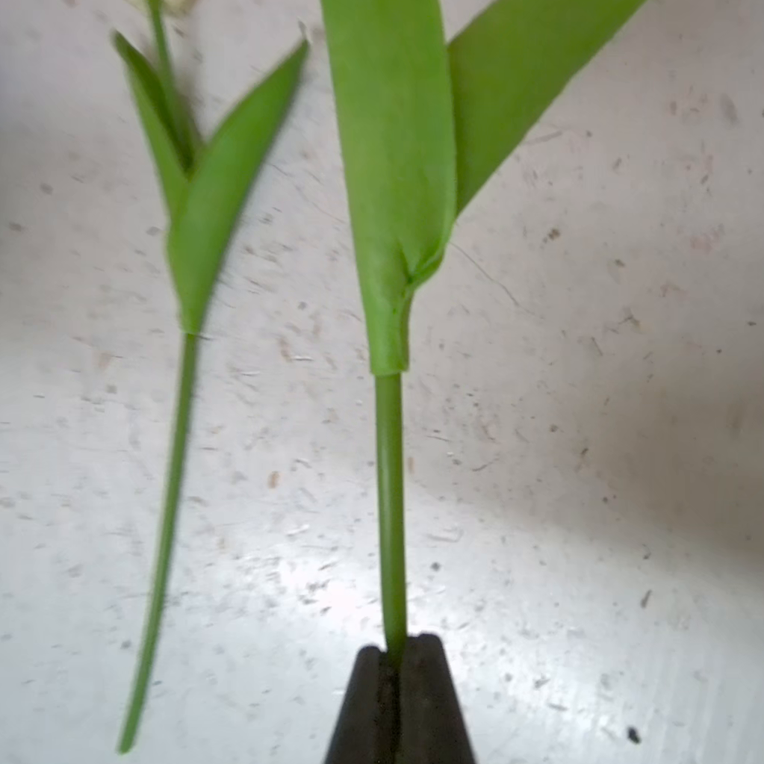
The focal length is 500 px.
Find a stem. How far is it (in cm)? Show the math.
Location: (193, 340)
Edge pixels: (129, 751), (195, 335)
Apparent span = sqrt((195 - 129)**2 + (751 - 335)**2) = 421 px
Real span ~ 16.6 cm
Depth = focal length * real span / apparent span = 500 * 16.6 / 421 = 19.7 cm
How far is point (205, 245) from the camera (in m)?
0.197
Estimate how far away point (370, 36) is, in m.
0.091
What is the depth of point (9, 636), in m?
0.232
